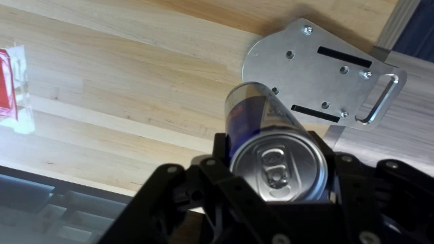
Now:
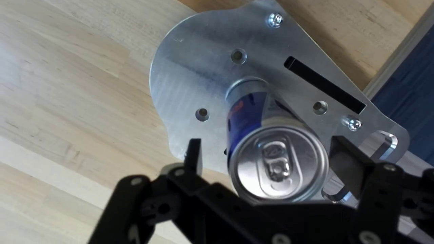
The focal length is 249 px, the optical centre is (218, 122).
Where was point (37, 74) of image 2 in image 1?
[179, 91]
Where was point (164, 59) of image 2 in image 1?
[248, 66]
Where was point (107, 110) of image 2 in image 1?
[219, 101]
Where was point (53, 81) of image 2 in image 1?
[188, 93]
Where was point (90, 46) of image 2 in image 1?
[205, 69]
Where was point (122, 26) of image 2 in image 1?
[220, 54]
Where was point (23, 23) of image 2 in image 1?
[169, 67]
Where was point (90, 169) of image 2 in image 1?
hidden
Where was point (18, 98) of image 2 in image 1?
[171, 106]
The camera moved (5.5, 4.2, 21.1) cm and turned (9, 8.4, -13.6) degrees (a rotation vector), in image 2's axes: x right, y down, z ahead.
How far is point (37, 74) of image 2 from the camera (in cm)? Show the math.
Same point in image 1: (179, 91)
Lens distortion: small
With the camera's turn undone = (179, 91) rotated by (-9, -8.4, 13.6) degrees = (145, 117)
Parallax in x = 145 - 37 = 108 px
Pixels from centre = 145 - 218 = -73 px
Depth = (focal length * move right - pixels from centre * move ahead) / parallax = (249 * 5.5 - (-73) * 21.1) / 108 = (1369.5 - (-1540.3)) / 108 = 2909.8 / 108 = 26.9 cm
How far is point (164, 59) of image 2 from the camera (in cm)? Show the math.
Same point in image 1: (248, 66)
Lens distortion: small
With the camera's turn undone = (248, 66) rotated by (-9, -8.4, 13.6) degrees = (219, 110)
Parallax in x = 219 - 164 = 55 px
Pixels from centre = 219 - 218 = 1 px
Depth = (focal length * move right - pixels from centre * move ahead) / parallax = (249 * 5.5 - 1 * 21.1) / 55 = (1369.5 - 21.1) / 55 = 1348.4 / 55 = 24.5 cm
